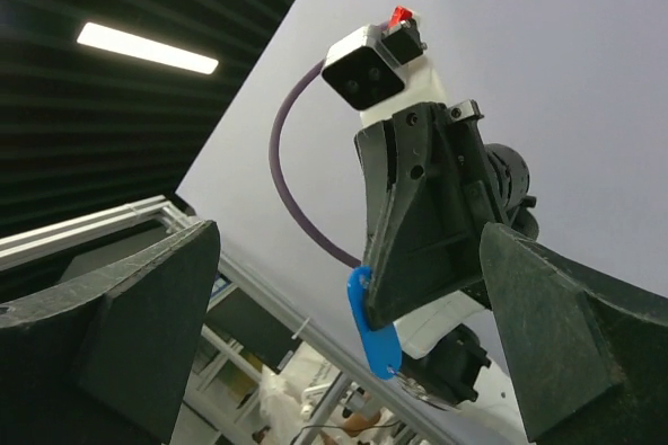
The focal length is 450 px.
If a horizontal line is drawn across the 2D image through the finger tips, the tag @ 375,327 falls below it.
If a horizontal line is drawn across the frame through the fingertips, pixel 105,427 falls below it.
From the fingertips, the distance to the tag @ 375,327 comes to 5.9 cm.
